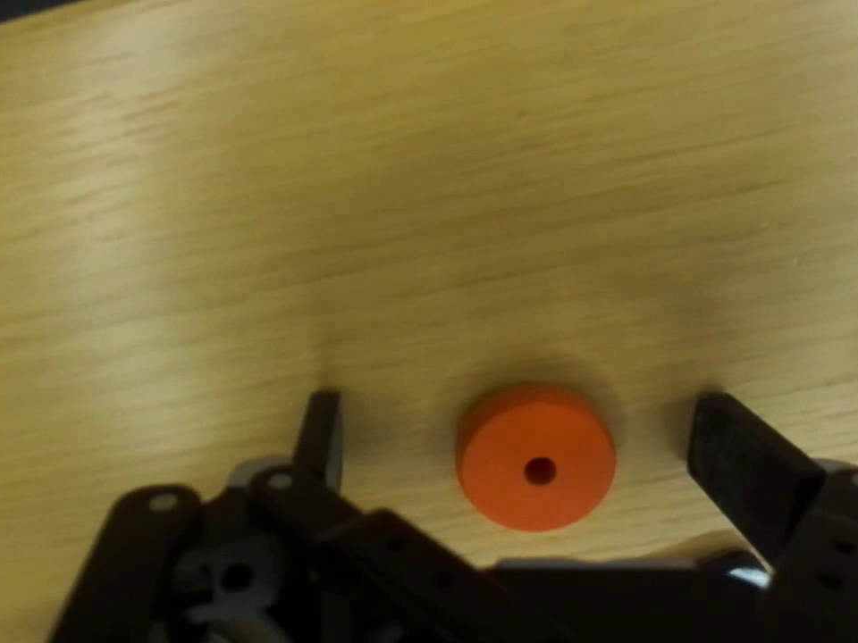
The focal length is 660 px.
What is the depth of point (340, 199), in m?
0.14
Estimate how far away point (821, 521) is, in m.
0.10
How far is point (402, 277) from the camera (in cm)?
14.6
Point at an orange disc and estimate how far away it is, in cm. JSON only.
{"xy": [537, 447], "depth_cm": 15.0}
